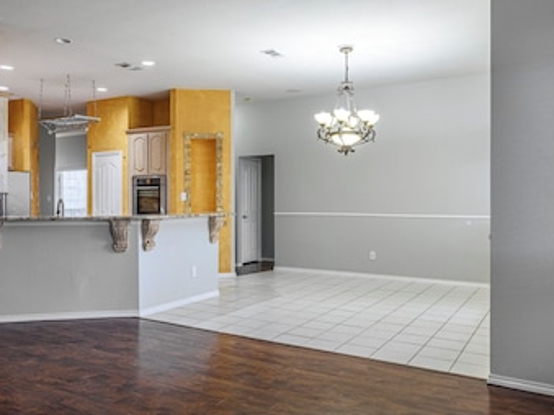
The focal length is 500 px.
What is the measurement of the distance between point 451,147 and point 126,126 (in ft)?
16.7

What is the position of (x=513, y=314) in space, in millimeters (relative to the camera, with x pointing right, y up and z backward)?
(1484, -672, -3260)

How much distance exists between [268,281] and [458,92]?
12.7 feet

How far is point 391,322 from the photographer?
5004mm

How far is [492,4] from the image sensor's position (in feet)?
11.0

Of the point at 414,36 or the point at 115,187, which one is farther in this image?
the point at 115,187

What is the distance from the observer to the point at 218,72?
669cm

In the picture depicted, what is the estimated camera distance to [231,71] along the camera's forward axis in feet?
21.7

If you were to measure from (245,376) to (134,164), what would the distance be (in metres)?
5.43

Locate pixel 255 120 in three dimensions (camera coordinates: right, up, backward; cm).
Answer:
(-40, 158, -904)

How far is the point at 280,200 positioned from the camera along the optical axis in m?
8.86

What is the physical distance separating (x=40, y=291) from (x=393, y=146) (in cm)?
534

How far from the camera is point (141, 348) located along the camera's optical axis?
4.01m

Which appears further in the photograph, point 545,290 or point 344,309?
point 344,309

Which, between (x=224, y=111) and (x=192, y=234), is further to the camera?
(x=224, y=111)

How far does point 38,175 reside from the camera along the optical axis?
32.4 feet

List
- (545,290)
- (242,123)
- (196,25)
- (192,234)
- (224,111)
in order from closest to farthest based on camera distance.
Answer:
1. (545,290)
2. (196,25)
3. (192,234)
4. (224,111)
5. (242,123)

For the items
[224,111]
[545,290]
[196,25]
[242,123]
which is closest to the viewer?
[545,290]

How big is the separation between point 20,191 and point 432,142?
20.9 feet

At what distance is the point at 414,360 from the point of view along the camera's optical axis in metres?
3.81

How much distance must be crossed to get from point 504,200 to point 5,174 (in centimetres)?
645

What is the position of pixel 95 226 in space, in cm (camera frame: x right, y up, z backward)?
(-186, -19, -506)

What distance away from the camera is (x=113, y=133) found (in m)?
8.31
